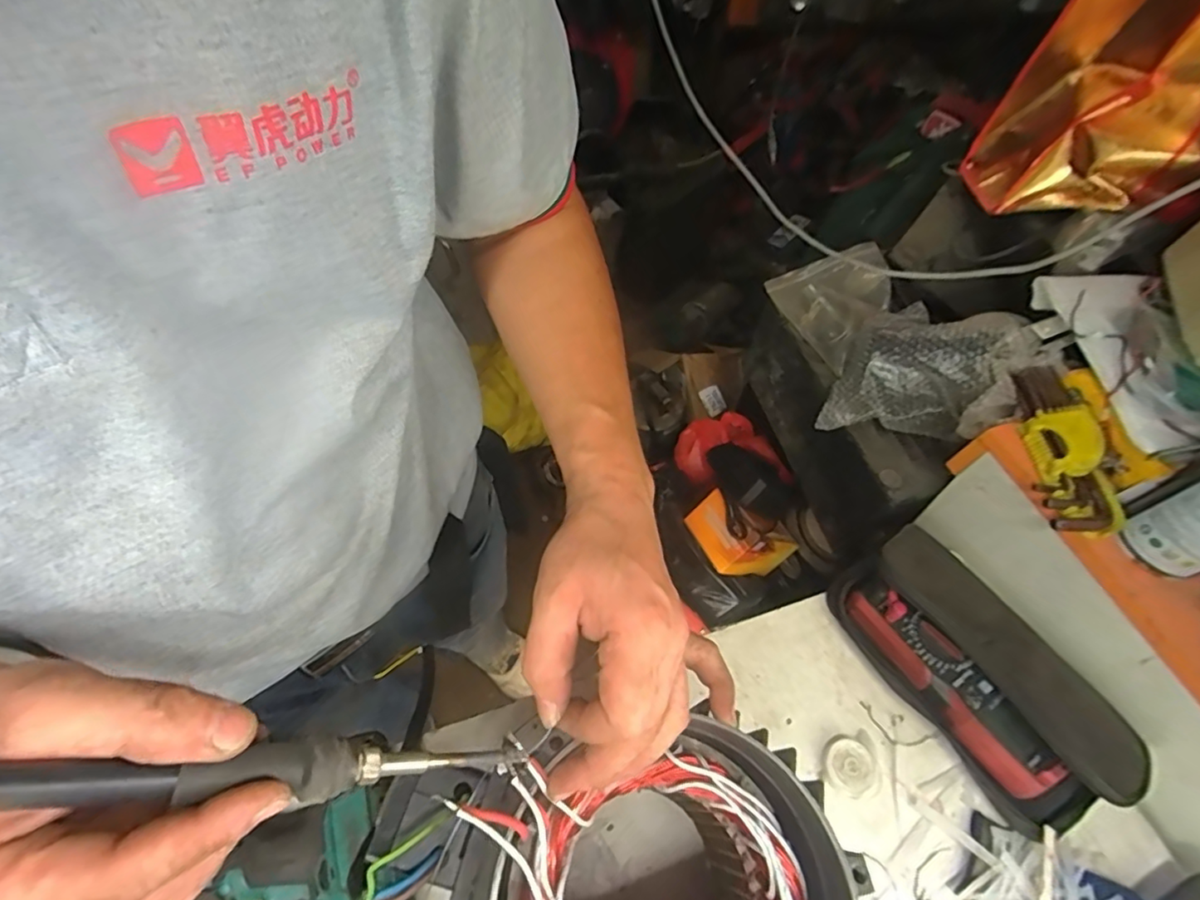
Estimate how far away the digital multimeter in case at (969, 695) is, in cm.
47.4
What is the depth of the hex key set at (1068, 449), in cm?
49.6
